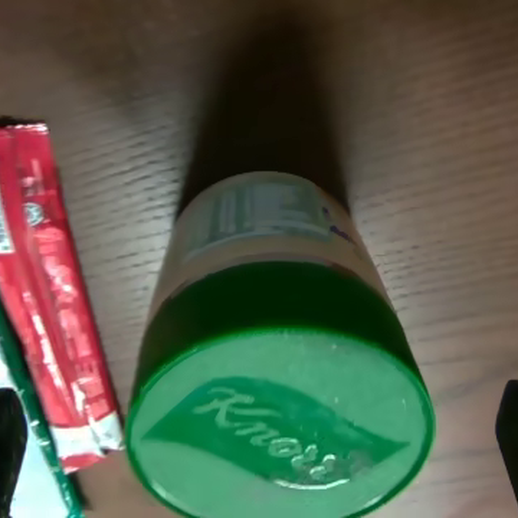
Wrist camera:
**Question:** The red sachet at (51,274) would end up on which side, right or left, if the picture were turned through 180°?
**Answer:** Right

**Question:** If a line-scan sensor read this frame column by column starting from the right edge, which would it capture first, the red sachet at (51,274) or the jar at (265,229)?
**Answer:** The jar

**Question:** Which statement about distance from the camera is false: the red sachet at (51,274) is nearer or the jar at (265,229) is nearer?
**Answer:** The red sachet is nearer

